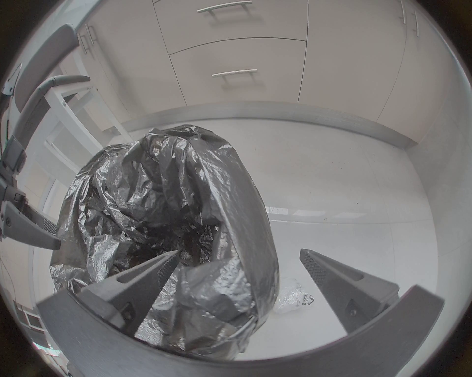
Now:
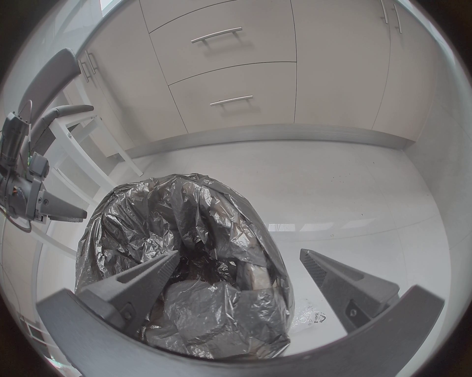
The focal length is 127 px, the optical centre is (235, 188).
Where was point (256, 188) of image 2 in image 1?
[253, 165]
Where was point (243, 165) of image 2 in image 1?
[241, 141]
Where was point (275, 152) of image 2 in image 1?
[275, 131]
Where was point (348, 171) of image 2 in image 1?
[348, 159]
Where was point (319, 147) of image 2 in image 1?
[321, 131]
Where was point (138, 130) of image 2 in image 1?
[135, 102]
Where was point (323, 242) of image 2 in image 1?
[316, 224]
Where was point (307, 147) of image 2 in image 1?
[309, 130]
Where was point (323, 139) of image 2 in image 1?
[326, 124]
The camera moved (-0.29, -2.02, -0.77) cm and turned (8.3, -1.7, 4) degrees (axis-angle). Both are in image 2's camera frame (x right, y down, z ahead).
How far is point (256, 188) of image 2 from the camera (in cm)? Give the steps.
Same point in image 1: (253, 165)
Lens distortion: small
Corrected for the turn = (253, 165) rotated by (-8.3, 1.7, -4) degrees = (256, 182)
Parallax in y = 182 - 188 = -6 px, too small to triangulate
Depth ≈ 41.9 cm
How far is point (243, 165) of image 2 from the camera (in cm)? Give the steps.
Same point in image 1: (241, 141)
Lens distortion: small
Corrected for the turn = (241, 141) rotated by (-8.3, 1.7, -4) degrees = (242, 161)
Parallax in y = 161 - 165 = -4 px, too small to triangulate
Depth ≈ 49.8 cm
